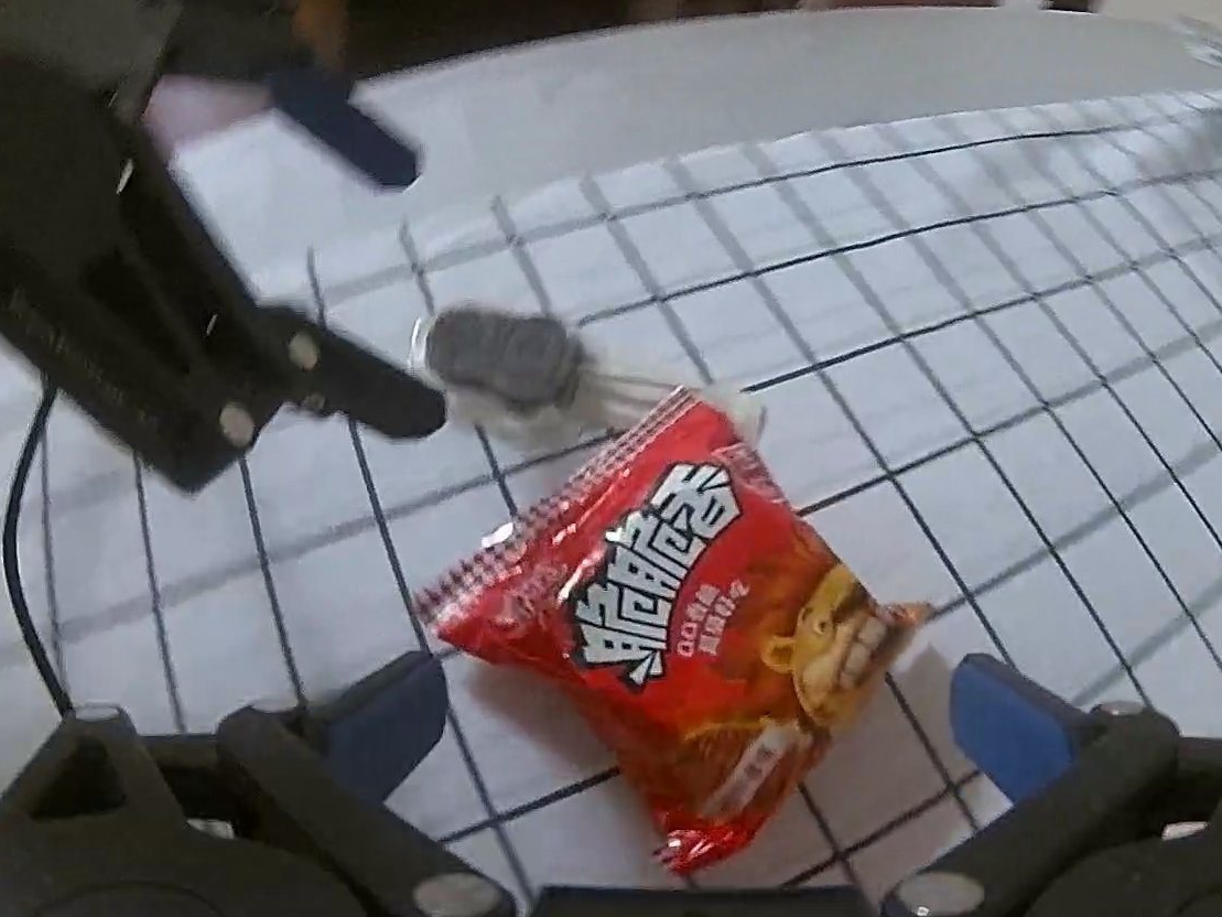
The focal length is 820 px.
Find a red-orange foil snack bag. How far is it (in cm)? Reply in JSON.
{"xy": [710, 636], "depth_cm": 19.6}
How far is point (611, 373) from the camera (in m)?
0.271
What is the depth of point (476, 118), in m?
0.339
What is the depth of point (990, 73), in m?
0.433
